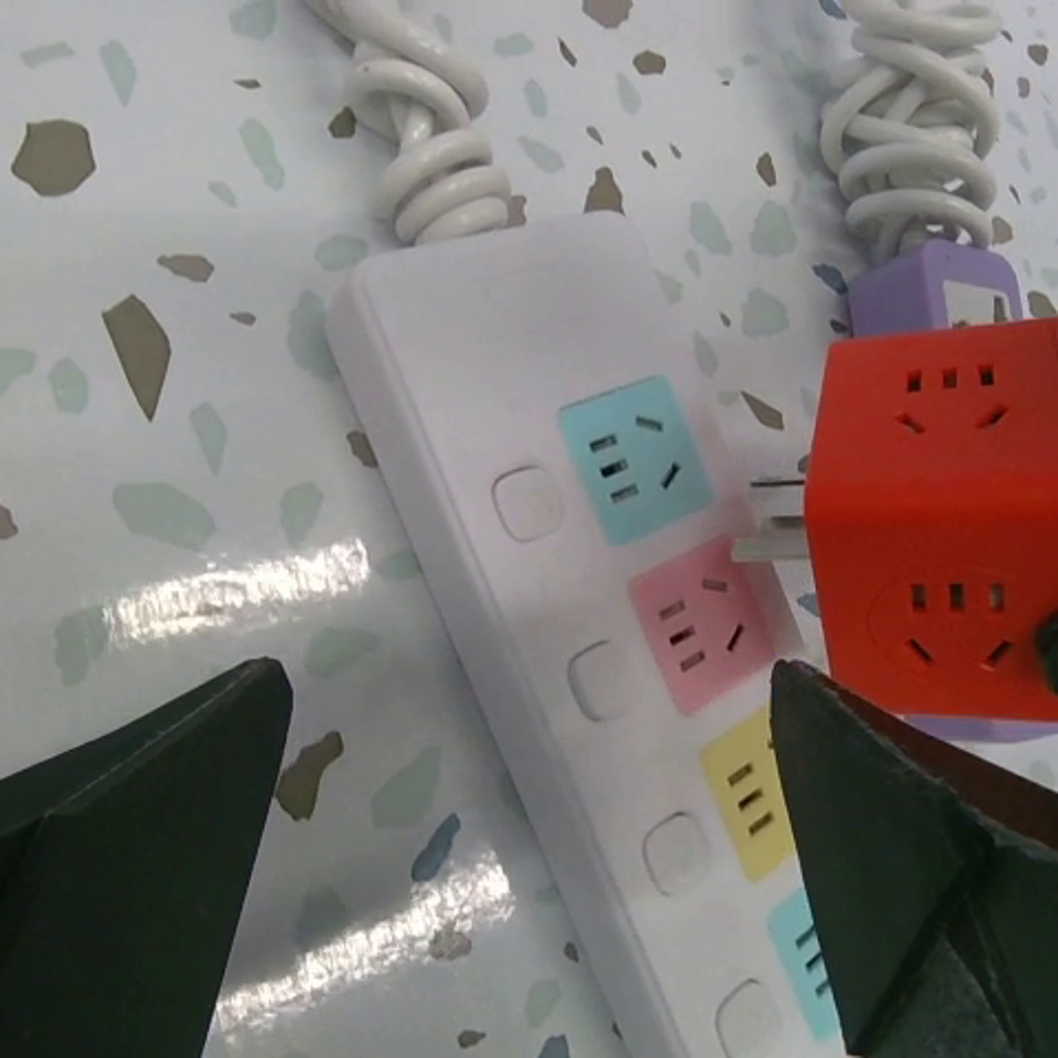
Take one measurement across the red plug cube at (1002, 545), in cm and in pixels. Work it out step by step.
True size ≈ 7.6 cm
Opposite edges: (1002, 325), (1002, 717)
Size in pixels = 717 - 325 = 392 px
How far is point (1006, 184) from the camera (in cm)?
36.5
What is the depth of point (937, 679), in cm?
16.1
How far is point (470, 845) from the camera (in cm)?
19.8
